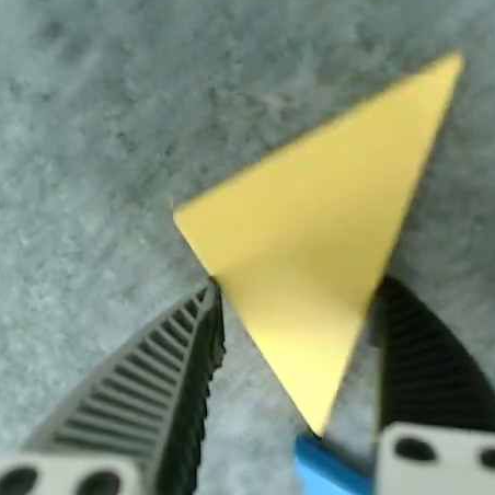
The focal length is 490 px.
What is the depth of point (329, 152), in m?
0.124
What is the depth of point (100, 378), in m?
0.094
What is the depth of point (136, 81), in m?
0.127
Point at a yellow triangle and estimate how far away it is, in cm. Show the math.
Pixel: (296, 234)
Endpoints: (227, 182), (393, 245)
Apparent size = sqrt((393 - 227)^2 + (245 - 182)^2) = 178 px
Actual size: about 4.7 cm
Distance from the camera = focal length * actual size / apparent size = 490 * 4.7 / 178 = 12.9 cm
